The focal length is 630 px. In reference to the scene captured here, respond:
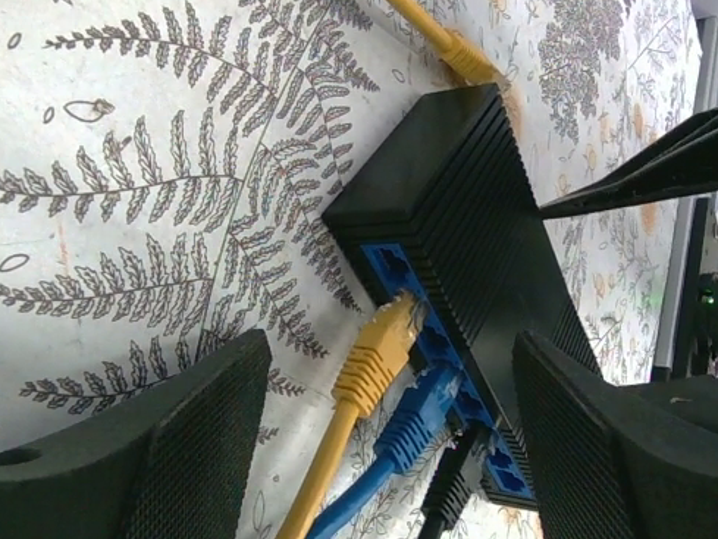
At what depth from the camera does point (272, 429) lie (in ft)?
0.521

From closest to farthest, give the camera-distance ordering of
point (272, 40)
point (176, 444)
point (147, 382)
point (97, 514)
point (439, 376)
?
point (97, 514) < point (176, 444) < point (147, 382) < point (272, 40) < point (439, 376)

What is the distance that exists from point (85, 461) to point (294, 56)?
0.397 feet

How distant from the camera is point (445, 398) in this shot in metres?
0.185

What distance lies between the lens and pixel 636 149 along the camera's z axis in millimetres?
392

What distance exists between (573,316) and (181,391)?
6.90 inches

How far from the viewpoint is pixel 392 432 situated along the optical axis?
0.174 m

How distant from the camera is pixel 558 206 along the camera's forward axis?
23.8 centimetres

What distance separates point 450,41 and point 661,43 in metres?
0.313

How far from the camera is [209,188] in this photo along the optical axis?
145 mm

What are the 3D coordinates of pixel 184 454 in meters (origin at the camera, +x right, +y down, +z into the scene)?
(-0.026, 0.027, 0.095)

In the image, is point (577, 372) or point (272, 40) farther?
point (272, 40)

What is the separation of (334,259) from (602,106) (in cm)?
24.0

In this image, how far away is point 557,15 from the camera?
296 millimetres

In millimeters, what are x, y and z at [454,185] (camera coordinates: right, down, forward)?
(27, -23, 174)

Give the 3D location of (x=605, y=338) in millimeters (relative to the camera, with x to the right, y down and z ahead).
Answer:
(137, 38, 343)

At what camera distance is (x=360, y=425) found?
184mm

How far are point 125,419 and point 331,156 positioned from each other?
101 mm

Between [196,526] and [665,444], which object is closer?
[665,444]

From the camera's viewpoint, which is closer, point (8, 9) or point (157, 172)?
point (8, 9)

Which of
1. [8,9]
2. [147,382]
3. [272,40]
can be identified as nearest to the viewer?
[8,9]

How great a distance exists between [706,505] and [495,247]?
0.458 ft

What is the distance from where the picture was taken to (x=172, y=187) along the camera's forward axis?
0.138 metres
